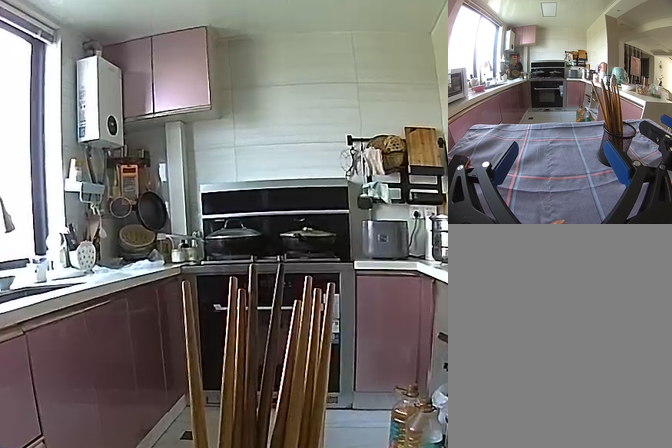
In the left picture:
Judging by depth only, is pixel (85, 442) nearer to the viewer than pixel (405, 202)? yes
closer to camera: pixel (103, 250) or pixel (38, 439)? pixel (38, 439)
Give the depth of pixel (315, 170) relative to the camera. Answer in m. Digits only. 2.9
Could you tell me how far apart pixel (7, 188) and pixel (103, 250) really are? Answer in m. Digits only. 0.7
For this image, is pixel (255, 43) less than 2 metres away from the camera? no
